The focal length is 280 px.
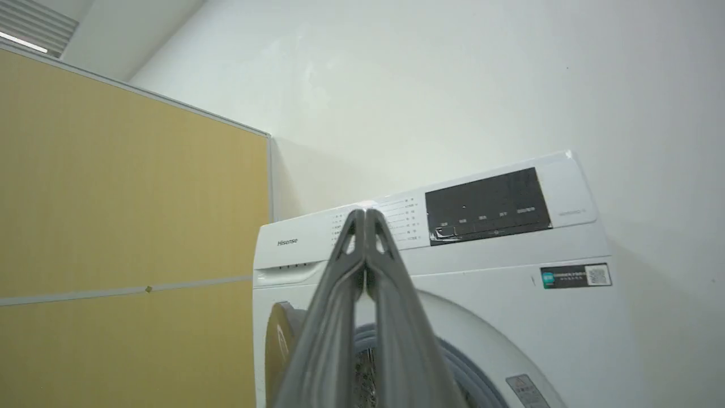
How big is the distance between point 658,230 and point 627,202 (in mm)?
82

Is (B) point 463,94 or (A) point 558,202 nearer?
(A) point 558,202

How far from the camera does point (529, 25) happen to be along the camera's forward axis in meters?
0.739

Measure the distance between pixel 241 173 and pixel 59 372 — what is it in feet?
2.575

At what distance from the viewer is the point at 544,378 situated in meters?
0.312

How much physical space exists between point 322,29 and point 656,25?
42.28 inches

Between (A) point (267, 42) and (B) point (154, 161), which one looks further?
(A) point (267, 42)

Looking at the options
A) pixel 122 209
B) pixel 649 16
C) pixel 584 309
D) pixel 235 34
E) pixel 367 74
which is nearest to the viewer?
pixel 584 309

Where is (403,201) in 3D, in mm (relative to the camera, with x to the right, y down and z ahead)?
(69, -2, 442)

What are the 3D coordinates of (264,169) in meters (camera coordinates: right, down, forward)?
(-0.429, -0.148, 1.244)

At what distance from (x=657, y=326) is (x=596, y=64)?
2.017 ft

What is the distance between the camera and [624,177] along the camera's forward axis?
60.8 centimetres

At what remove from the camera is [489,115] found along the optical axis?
2.540ft

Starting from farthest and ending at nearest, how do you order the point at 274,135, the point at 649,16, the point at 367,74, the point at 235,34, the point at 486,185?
the point at 235,34
the point at 274,135
the point at 367,74
the point at 649,16
the point at 486,185

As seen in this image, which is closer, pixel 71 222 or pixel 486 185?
pixel 486 185

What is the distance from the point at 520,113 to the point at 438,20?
1.386 feet

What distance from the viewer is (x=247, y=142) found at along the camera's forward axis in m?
1.197

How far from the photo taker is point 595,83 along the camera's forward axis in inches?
25.46

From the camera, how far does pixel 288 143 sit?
1204 mm

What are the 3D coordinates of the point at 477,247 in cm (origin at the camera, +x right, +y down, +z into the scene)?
(15.6, 6.0, 37.0)

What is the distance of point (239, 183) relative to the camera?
1135mm

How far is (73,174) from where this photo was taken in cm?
70.8

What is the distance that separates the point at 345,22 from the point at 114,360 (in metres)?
1.355
